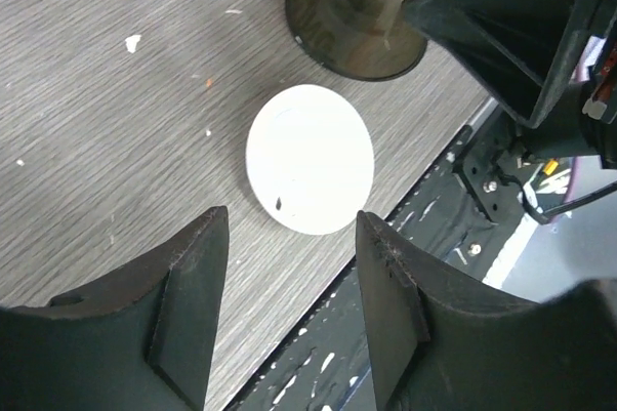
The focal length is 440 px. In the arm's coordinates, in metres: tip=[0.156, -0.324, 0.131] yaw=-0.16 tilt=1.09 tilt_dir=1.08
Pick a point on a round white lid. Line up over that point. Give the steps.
Round white lid: pixel (309, 139)
Going straight down, the gripper lands at: (184, 221)
Offset right in the image ≈ 0.080 m
Offset up in the image ≈ 0.053 m
Image right, in the arm's axes = (cos(yaw), sin(yaw)) = (cos(-0.16), sin(-0.16)) = (0.987, -0.159)
Image up, in the arm's axes = (-sin(yaw), cos(yaw)) = (0.159, 0.987)
Move = offset right * image right + offset up * image up = 0.080 * (0.987, -0.159) + 0.053 * (0.159, 0.987) = (0.087, 0.040) m
Target = tip + move = (0.156, -0.324) + (0.087, 0.040) = (0.243, -0.284) m
Distance to move = sqrt(0.087^2 + 0.040^2) = 0.096 m
Lined up before moving (within 0.02 m)? 0.096 >= 0.02, so no
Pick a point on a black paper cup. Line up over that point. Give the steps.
Black paper cup: pixel (341, 3)
Going straight down, the gripper lands at: (184, 221)
Offset right in the image ≈ 0.088 m
Offset up in the image ≈ 0.139 m
Image right, in the arm's axes = (cos(yaw), sin(yaw)) = (cos(-0.16), sin(-0.16)) = (0.987, -0.159)
Image up, in the arm's axes = (-sin(yaw), cos(yaw)) = (0.159, 0.987)
Move = offset right * image right + offset up * image up = 0.088 * (0.987, -0.159) + 0.139 * (0.159, 0.987) = (0.109, 0.123) m
Target = tip + move = (0.156, -0.324) + (0.109, 0.123) = (0.265, -0.201) m
Distance to move = sqrt(0.109^2 + 0.123^2) = 0.164 m
Lined up before moving (within 0.02 m)? 0.164 >= 0.02, so no
